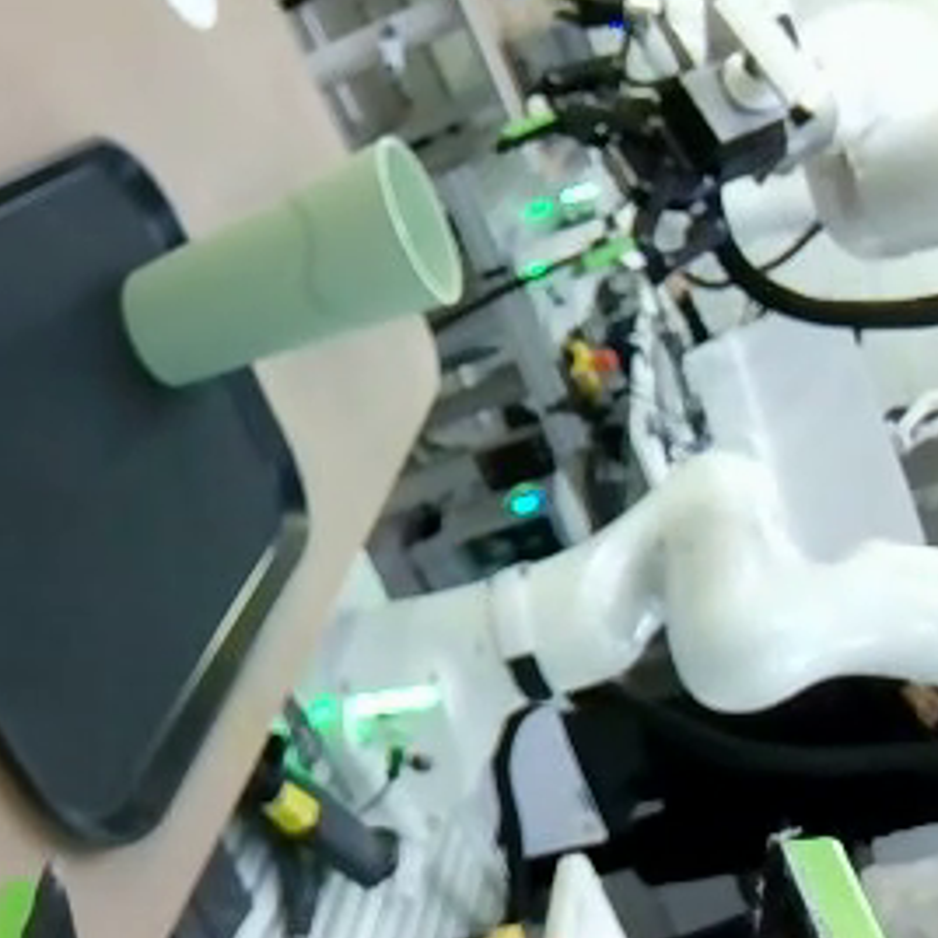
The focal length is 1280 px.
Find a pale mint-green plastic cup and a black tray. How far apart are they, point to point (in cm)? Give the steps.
Pale mint-green plastic cup: pixel (355, 250), depth ≈ 59.3 cm
Black tray: pixel (85, 530), depth ≈ 56.4 cm
Difference across the image ≈ 17.7 cm
Depth difference = 59.3 − 56.4 = 2.9 cm
Distance = √(difference across the image² + depth difference²) = √(17.7² + 2.9²) = 17.9 cm
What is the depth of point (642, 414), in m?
2.526
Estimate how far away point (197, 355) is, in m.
0.649
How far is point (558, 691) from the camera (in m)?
1.022
